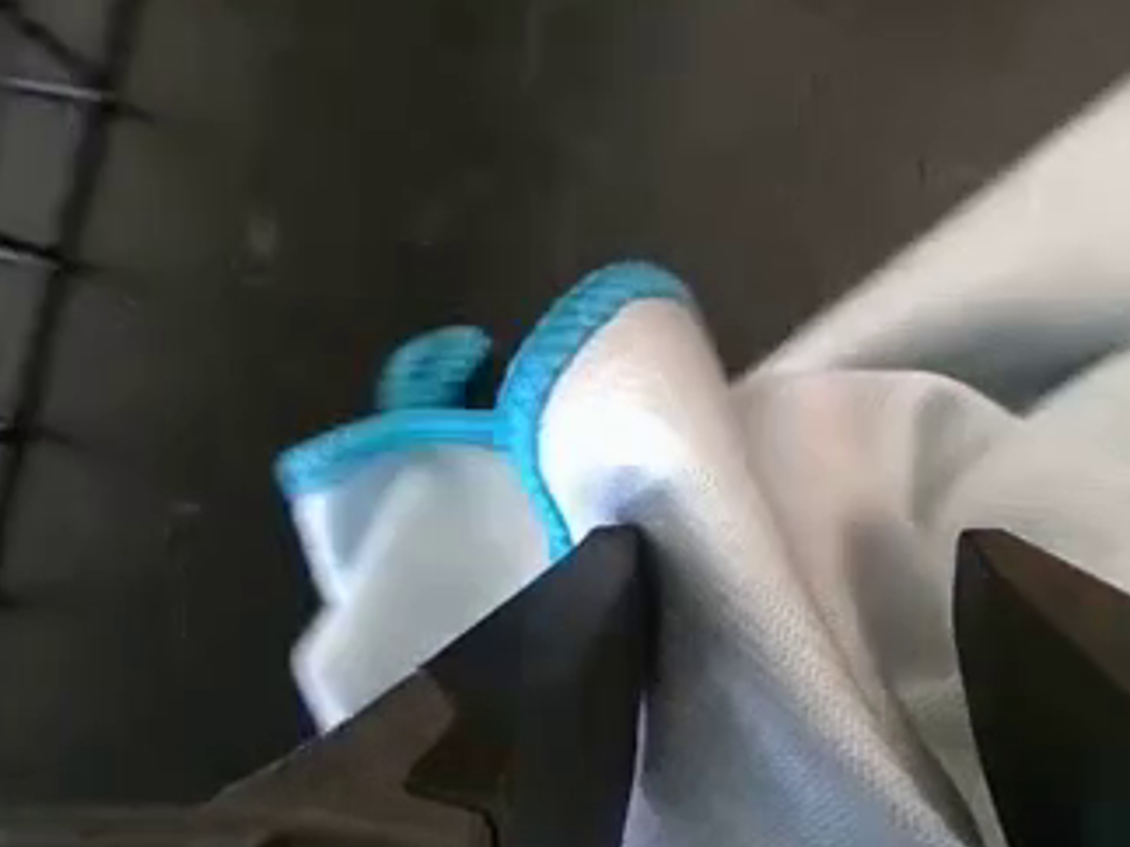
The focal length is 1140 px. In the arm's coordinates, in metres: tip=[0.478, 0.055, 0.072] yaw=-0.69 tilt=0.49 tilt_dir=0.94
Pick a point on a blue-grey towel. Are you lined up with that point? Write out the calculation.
Blue-grey towel: at (792, 652)
Going straight down, the gripper lands at: (804, 576)
Gap right in the picture: about -0.001 m
Gap up in the picture: about -0.008 m
Picture right, in the arm's axes = (cos(yaw), sin(yaw)) = (cos(-0.69), sin(-0.69)) = (0.771, -0.637)
Picture up, in the arm's axes = (-sin(yaw), cos(yaw)) = (0.637, 0.771)
Move = gap right * picture right + gap up * picture up = -0.001 * (0.771, -0.637) + (-0.008) * (0.637, 0.771) = (-0.006, -0.006) m
New position = tip + move = (0.478, 0.055) + (-0.006, -0.006) = (0.472, 0.049) m
Distance to move = sqrt((-0.006)^2 + (-0.006)^2) = 0.008 m
Lined up (within 0.02 m)? 0.008 < 0.02, so yes
